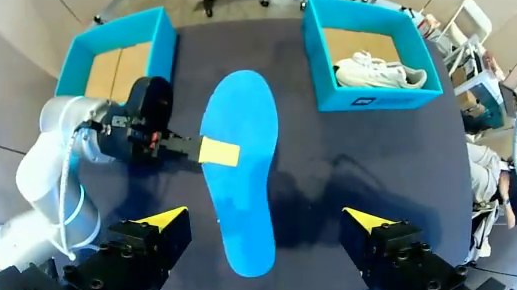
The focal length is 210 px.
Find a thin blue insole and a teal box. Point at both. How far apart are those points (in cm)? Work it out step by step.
Thin blue insole: at (239, 116), depth ≈ 23.9 cm
Teal box: at (333, 13), depth ≈ 54.6 cm
Offset across the image ≈ 42.4 cm
Depth offset = 54.6 − 23.9 = 30.7 cm
Straight-line distance = √(offset across the image² + depth offset²) = √(42.4² + 30.7²) = 52.3 cm
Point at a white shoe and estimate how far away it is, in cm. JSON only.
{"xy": [366, 71], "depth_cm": 49.4}
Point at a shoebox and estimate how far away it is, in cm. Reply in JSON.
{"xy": [130, 48], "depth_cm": 56.7}
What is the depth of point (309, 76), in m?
0.57
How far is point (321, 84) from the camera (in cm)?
50.1
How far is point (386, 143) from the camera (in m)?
0.54
